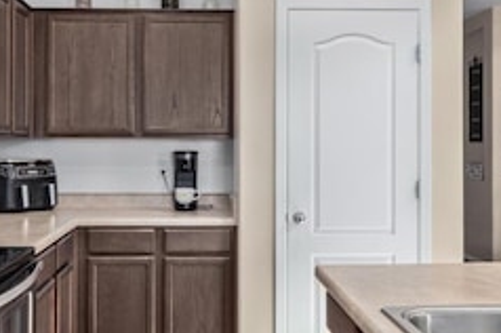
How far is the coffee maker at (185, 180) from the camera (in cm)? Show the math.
Endpoints: (185, 150), (185, 211)
Physical span ≈ 38.0 cm
Span in pixels = 211 - 150 = 61 px
Focal length ≈ 660 px
Depth = focal length · physical span / span in pixels = 660 · 38.0 / 61 = 411.1 cm
